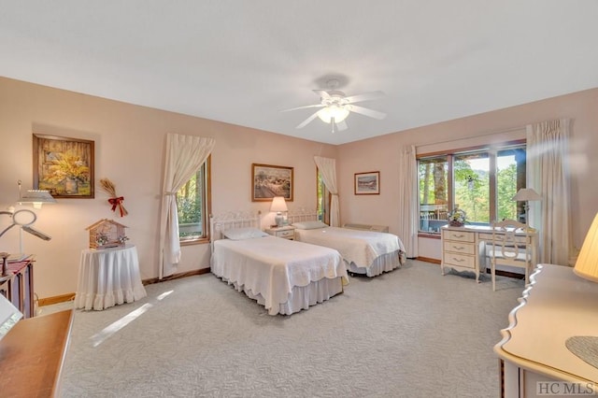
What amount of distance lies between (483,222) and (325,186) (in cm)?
339

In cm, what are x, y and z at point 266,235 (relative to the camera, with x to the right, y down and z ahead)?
(-59, 68, 468)

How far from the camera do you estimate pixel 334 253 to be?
11.4 feet

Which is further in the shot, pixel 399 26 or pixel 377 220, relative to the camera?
pixel 377 220

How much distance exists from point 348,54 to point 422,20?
684 millimetres

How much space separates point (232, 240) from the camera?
4.27m

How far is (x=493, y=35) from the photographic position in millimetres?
2238

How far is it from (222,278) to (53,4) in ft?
11.7

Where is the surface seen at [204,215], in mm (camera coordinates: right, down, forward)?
(-1708, 295, 4574)

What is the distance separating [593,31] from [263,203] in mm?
4785

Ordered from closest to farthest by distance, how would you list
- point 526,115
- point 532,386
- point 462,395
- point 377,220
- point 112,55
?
point 532,386, point 462,395, point 112,55, point 526,115, point 377,220

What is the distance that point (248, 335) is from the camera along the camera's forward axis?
248cm

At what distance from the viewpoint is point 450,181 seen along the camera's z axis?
16.0 feet

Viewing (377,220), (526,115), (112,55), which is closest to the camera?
(112,55)

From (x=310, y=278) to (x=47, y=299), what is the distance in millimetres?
3305

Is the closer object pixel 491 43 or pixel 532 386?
pixel 532 386

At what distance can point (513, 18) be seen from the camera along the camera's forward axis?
2.03 m

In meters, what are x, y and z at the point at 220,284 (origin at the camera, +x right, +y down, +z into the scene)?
(-1.22, 1.32, 3.93)

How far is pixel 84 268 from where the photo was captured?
9.95ft

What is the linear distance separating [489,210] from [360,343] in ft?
11.9

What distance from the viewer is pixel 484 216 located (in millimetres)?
4492

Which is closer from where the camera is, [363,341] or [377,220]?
[363,341]

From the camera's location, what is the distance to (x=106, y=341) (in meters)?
2.39
